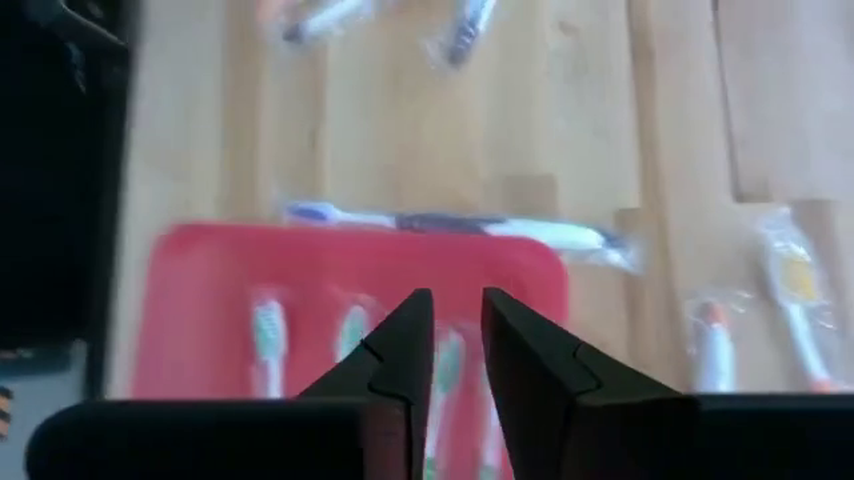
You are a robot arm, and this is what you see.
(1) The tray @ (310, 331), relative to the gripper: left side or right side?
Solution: left
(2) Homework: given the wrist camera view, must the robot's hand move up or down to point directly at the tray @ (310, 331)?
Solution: down
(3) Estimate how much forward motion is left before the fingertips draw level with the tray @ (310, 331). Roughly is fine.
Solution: 11 centimetres
